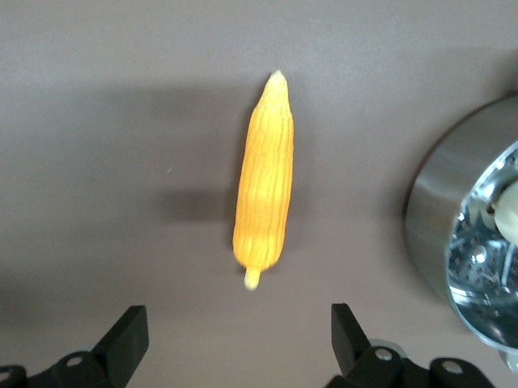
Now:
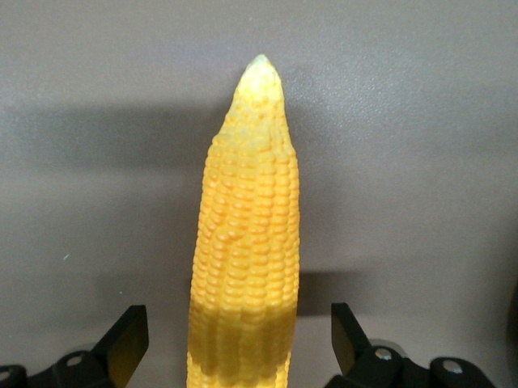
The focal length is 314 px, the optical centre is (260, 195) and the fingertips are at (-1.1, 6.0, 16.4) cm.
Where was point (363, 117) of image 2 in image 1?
[328, 99]
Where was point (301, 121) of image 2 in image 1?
[296, 101]
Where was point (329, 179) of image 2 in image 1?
[309, 131]
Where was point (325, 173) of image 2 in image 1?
[307, 128]
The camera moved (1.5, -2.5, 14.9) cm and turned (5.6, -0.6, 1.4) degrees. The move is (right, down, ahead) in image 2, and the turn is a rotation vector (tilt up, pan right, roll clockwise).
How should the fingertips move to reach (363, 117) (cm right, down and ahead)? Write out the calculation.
In image 1: (328, 99)
Lens distortion: small
Without the rotation = (328, 99) rotated by (-5.6, 0.6, -1.4) degrees = (328, 130)
Shift in x = 328 - 363 = -35 px
Pixels from centre = 328 - 260 = 68 px
Depth = (focal length × move right - pixels from centre × move ahead) / shift = (314 × 1.5 - 68 × 14.9) / (-35) = (471 - 1013.2) / (-35) = -542.2 / (-35) = 15.5 cm
Right of the camera = (x - centre x) × depth / focal length = (363 - 260) × 15.5 / 314 = 5.1 cm
Down from the camera = (y - centre y) × depth / focal length = (117 - 195) × 15.5 / 314 = -3.9 cm
Offset = (right, down, depth) - fingertips = (5.1, -3.9, 15.5) - (-1.1, 6.0, 16.4) = (6.2, -9.9, -0.9) cm
If I closed now, would that point be between the fingertips? no
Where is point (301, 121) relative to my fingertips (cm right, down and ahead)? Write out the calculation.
In image 1: (296, 101)
Lens distortion: small, but the point shifts too little to triangulate reliably
Depth ≈ 14.5 cm
Right of the camera = (x - centre x) × depth / focal length = (301 - 260) × 14.5 / 314 = 1.9 cm
Down from the camera = (y - centre y) × depth / focal length = (121 - 195) × 14.5 / 314 = -3.4 cm
Offset = (right, down, depth) - fingertips = (1.9, -3.4, 14.5) - (-1.1, 6.0, 16.4) = (3.0, -9.4, -1.9) cm
If I closed now, would that point be between the fingertips? no
